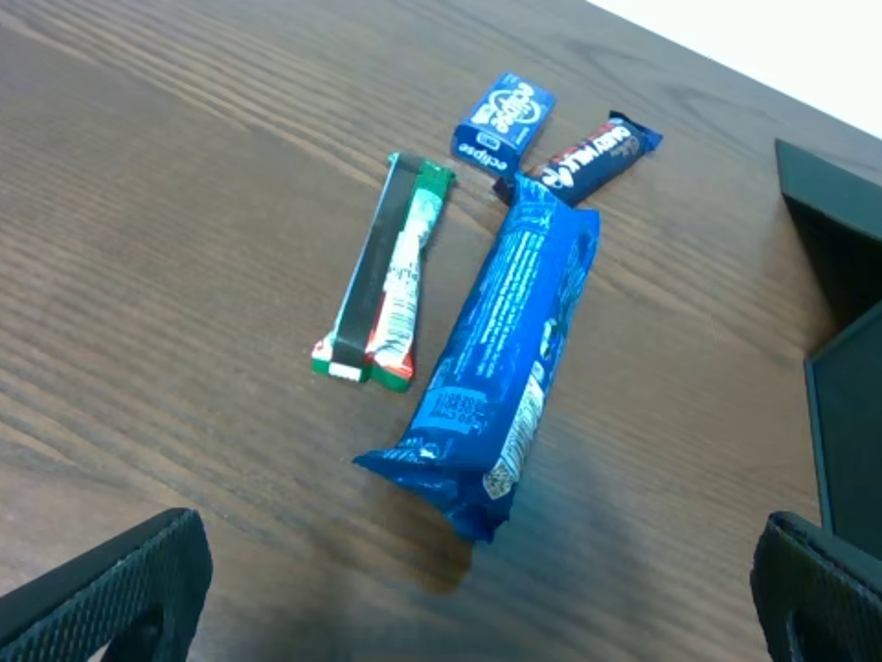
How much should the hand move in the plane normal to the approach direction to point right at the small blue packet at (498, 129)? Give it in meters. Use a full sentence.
The sideways and vertical offset from the gripper's axis to the small blue packet at (498, 129) is 0.012 meters right and 0.027 meters up.
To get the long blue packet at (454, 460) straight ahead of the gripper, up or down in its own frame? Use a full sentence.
In the gripper's own frame, the vertical direction toward the long blue packet at (454, 460) is down.
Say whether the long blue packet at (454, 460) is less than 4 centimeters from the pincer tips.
No
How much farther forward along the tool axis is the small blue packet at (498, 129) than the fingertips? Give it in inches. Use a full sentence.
The remaining forward travel before the fingers are even with the small blue packet at (498, 129) is 11.0 inches.
